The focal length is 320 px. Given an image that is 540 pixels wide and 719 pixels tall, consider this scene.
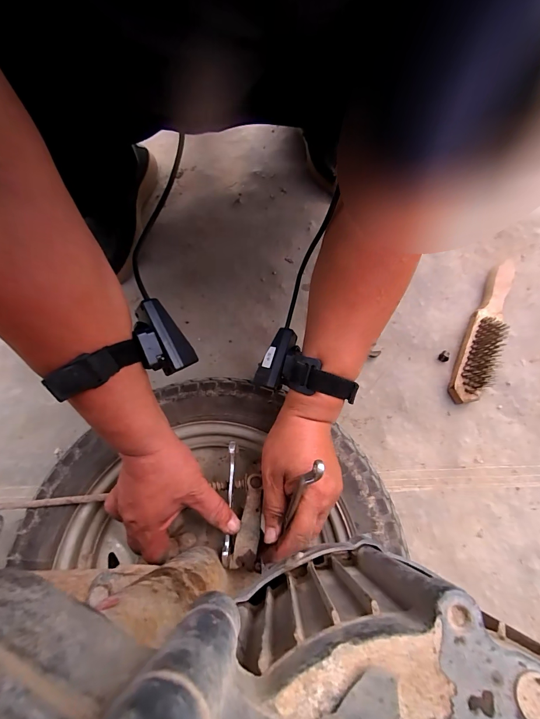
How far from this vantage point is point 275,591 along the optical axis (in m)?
0.153

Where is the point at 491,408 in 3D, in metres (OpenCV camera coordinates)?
(0.321, 0.071, 0.470)

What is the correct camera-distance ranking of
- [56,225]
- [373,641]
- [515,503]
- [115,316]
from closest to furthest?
1. [373,641]
2. [56,225]
3. [115,316]
4. [515,503]

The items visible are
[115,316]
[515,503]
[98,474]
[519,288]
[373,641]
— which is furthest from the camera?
[519,288]

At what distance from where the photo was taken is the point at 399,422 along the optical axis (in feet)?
1.517

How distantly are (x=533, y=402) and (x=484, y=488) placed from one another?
0.483 feet

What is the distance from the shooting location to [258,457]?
16.54 inches

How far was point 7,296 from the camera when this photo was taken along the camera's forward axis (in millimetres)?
203

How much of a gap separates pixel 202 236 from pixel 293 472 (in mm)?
431

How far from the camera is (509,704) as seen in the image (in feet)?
0.240

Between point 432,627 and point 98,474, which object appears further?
point 98,474

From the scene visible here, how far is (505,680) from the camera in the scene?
7.5 cm

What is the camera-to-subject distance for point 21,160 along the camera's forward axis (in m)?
0.185

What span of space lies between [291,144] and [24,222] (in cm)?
57.2

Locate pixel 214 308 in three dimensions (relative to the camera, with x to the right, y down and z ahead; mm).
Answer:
(-90, -83, 526)

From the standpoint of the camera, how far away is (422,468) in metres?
0.443

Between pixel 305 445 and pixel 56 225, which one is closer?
pixel 56 225

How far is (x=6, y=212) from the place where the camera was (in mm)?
187

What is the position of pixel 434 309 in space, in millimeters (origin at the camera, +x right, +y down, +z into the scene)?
(259, -79, 511)

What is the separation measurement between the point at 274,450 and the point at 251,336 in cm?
24.2

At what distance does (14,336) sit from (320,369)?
0.240 meters

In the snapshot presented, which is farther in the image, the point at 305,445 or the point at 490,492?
the point at 490,492
